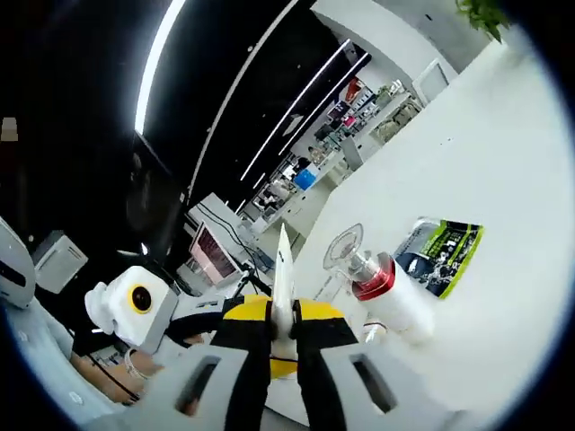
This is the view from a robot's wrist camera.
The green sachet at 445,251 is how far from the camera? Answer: 19.4 centimetres.
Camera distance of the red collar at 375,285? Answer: 12.4 centimetres.
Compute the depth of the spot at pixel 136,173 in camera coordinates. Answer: 55.4 centimetres.
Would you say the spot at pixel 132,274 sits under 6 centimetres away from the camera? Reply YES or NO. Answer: NO.
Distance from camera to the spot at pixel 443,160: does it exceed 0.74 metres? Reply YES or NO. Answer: NO.
